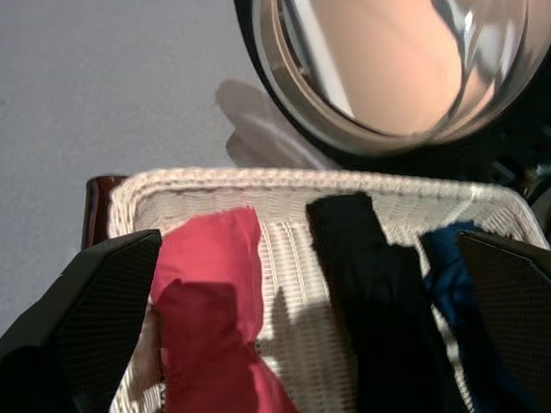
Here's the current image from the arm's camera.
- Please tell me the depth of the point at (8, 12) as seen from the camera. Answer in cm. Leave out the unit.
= 83
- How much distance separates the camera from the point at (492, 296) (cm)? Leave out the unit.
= 9
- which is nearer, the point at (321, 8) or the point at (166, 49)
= point at (321, 8)
